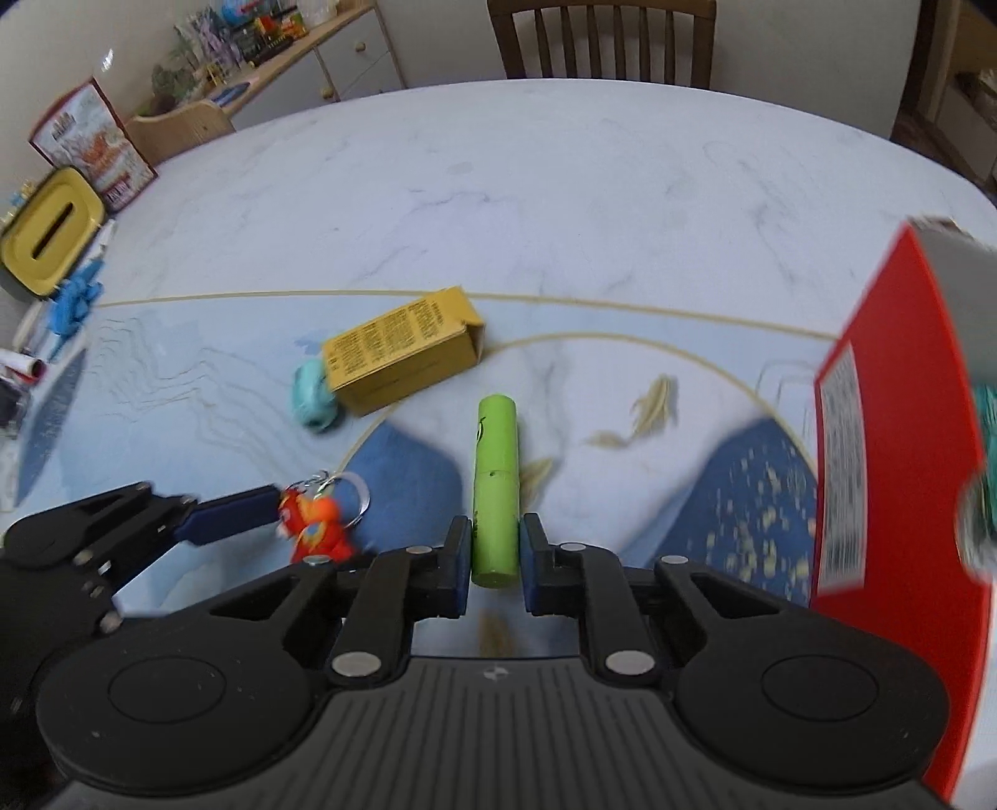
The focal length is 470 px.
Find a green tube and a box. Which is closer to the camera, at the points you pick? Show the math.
Green tube: at (496, 465), depth ≈ 15.7 cm
Box: at (430, 338), depth ≈ 21.2 cm
Compare the depths: 15.7 < 21.2
Closer to the camera: green tube
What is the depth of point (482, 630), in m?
0.179
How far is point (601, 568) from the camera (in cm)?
8.7
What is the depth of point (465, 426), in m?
0.224
